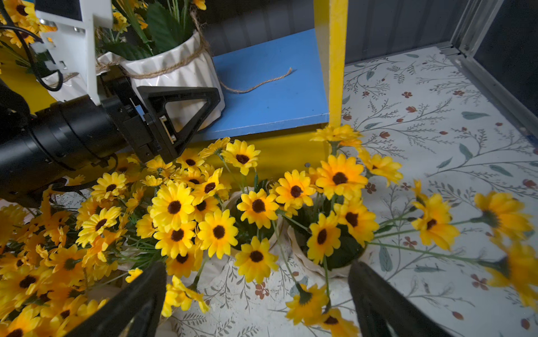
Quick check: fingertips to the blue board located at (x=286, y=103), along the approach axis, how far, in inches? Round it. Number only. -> 7
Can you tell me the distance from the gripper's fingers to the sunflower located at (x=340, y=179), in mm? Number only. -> 92
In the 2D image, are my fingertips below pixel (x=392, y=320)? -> no
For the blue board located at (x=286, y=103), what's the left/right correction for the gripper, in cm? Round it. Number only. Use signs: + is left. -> -3
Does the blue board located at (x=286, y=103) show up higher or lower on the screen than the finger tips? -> higher
